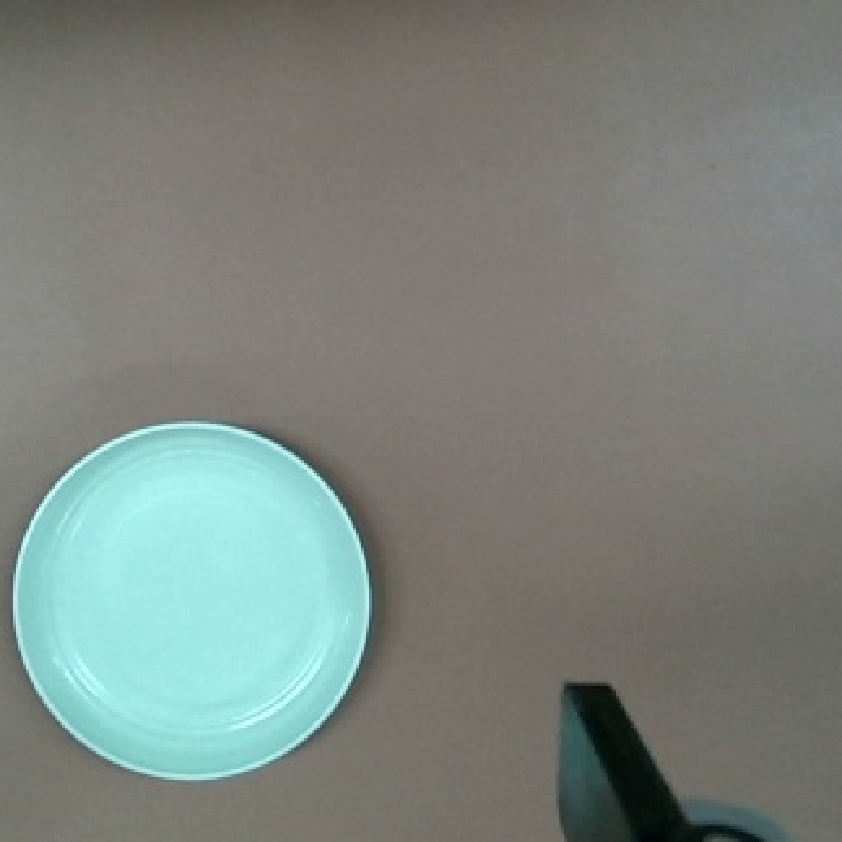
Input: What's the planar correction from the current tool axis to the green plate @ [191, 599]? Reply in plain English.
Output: The alignment correction needed for the green plate @ [191, 599] in the gripper's frame is 7.2cm to the left and 13.7cm down.
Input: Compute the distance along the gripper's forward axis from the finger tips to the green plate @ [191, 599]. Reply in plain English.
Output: In the pointing direction, the distance still to close between the jaws and the green plate @ [191, 599] is 40.2cm.
